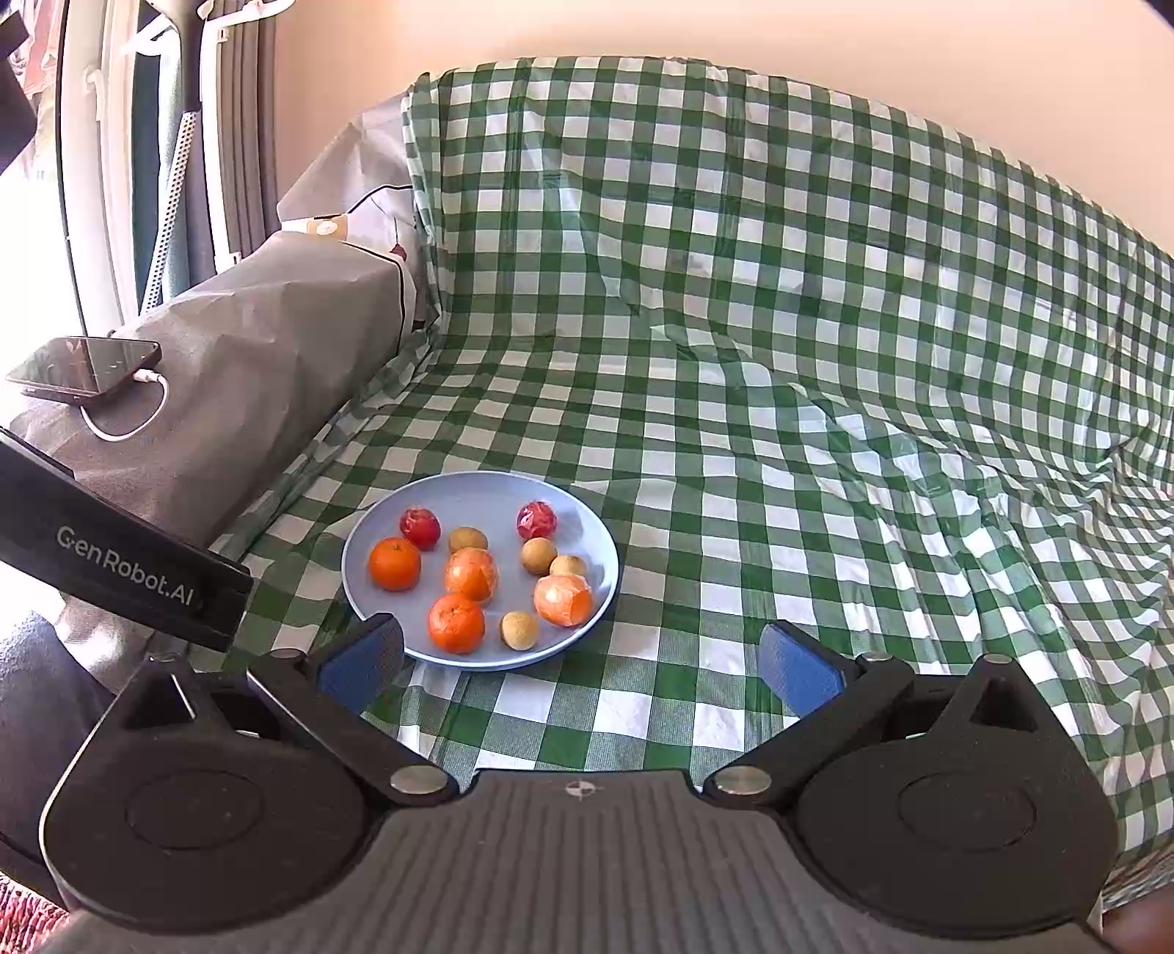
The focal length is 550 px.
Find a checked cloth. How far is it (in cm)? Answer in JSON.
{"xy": [850, 376], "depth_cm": 66.0}
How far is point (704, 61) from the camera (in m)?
0.581
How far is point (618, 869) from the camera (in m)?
0.044
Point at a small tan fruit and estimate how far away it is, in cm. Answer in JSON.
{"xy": [519, 627], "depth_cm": 34.1}
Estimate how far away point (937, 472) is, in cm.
52.9
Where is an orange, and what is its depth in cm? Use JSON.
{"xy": [454, 617], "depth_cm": 33.2}
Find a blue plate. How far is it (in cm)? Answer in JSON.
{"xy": [486, 501], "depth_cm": 45.6}
